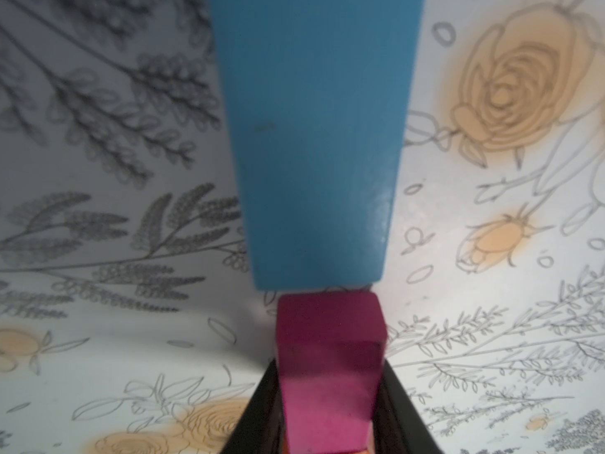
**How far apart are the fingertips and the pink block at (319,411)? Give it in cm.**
1.4 cm

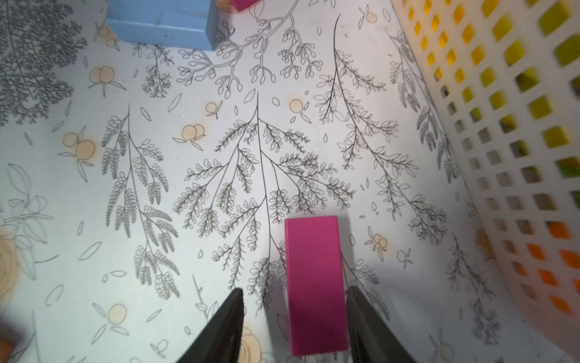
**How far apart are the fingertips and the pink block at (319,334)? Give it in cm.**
2.4 cm

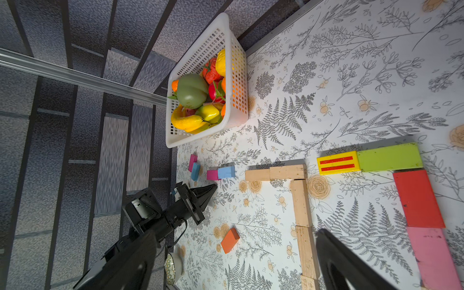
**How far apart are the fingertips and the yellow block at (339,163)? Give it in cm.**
23.5 cm

